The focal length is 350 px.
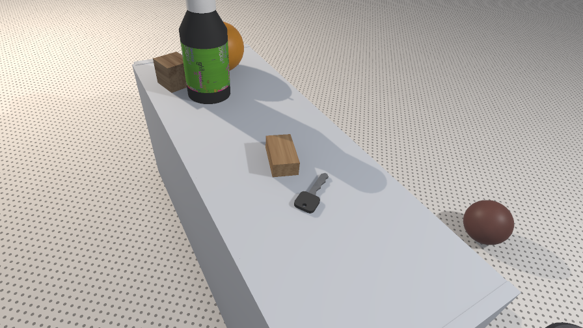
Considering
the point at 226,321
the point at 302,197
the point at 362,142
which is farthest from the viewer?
the point at 362,142

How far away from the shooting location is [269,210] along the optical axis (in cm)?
29.5

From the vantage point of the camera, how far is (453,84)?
0.922 m

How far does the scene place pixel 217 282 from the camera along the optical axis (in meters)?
0.368

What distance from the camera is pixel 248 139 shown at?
0.365 metres

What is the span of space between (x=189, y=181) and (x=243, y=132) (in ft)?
0.263

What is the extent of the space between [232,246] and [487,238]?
403 mm

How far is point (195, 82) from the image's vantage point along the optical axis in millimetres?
392

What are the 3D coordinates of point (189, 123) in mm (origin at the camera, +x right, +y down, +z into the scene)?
(-111, -44, 379)

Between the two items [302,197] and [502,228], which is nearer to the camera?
[302,197]

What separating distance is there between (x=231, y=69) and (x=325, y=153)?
190mm

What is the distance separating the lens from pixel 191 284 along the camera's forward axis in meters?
0.451

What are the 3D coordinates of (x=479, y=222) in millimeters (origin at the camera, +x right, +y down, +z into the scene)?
(270, 84, 500)

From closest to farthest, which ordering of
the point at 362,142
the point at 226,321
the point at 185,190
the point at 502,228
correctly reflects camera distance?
1. the point at 185,190
2. the point at 226,321
3. the point at 502,228
4. the point at 362,142

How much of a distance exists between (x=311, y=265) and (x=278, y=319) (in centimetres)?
4.7

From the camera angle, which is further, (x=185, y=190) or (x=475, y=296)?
(x=185, y=190)

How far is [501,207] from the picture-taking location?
19.73 inches

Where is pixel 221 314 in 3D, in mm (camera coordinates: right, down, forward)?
(-84, 182, 420)

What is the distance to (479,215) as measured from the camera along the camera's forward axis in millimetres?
503

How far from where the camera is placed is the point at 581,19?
56.70 inches

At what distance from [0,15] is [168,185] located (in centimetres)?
98.8

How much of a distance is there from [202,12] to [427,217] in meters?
0.292
